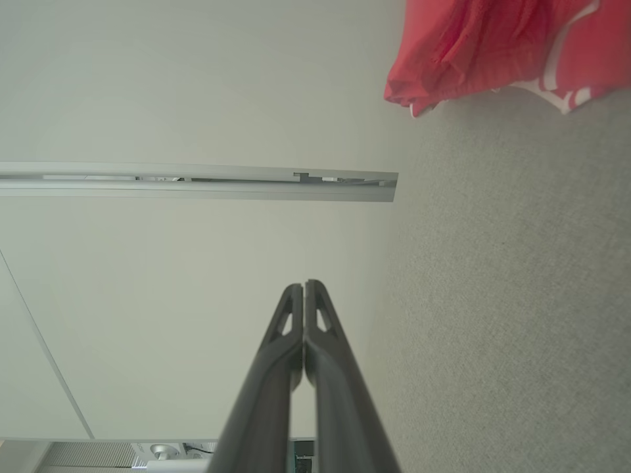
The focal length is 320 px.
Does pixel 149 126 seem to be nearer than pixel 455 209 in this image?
No

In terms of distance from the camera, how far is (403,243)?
43.8 centimetres

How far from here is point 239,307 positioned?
0.907 meters

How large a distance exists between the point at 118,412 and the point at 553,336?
1332mm

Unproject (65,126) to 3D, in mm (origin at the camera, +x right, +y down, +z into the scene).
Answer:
(-546, -241, 694)

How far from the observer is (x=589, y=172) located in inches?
6.52

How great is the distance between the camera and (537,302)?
18.9 centimetres

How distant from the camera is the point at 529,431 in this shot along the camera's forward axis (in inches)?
7.33

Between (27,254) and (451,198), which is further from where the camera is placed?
(27,254)

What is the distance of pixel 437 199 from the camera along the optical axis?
1.111ft

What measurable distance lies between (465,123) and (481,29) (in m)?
0.142

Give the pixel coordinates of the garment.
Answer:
(492, 46)

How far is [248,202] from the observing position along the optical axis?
78.3 centimetres

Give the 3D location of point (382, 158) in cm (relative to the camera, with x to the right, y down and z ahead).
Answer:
(15.0, -17.4, 75.0)

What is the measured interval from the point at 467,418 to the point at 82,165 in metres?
0.864

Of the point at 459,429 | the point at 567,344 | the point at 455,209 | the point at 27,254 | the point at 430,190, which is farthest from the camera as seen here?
the point at 27,254

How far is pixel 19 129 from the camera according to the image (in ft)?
2.261

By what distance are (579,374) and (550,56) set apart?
0.521 ft
